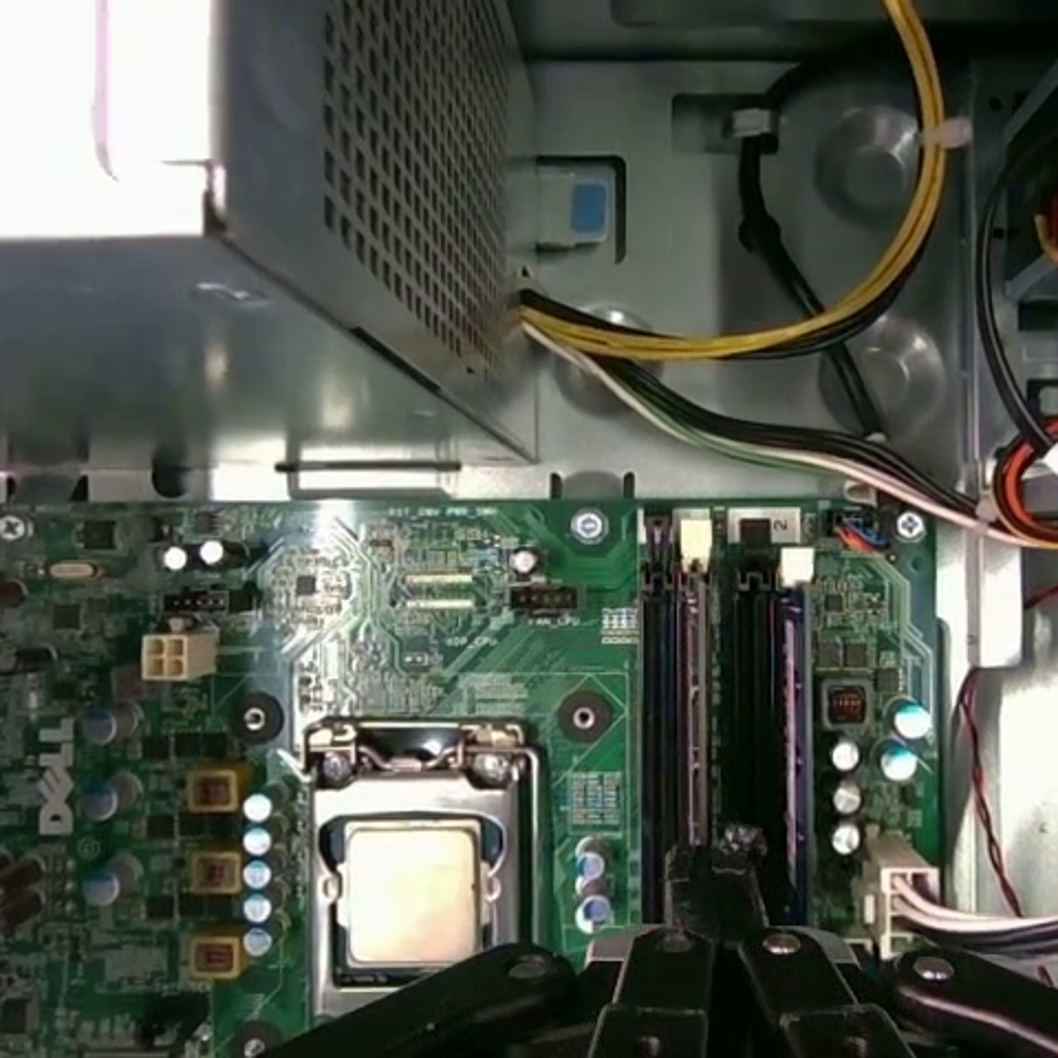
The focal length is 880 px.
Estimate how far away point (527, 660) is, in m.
0.198
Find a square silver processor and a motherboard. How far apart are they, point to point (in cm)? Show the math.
Square silver processor: pixel (411, 871), depth ≈ 19.1 cm
Motherboard: pixel (294, 754), depth ≈ 19.7 cm
Difference across the image ≈ 3.7 cm
Depth difference = 19.7 - 19.1 = 0.6 cm
Straight-line distance = sqrt(difference across the image^2 + depth difference^2) = sqrt(3.7^2 + 0.6^2) = 3.7 cm
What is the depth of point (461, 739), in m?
0.195
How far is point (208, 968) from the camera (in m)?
0.191
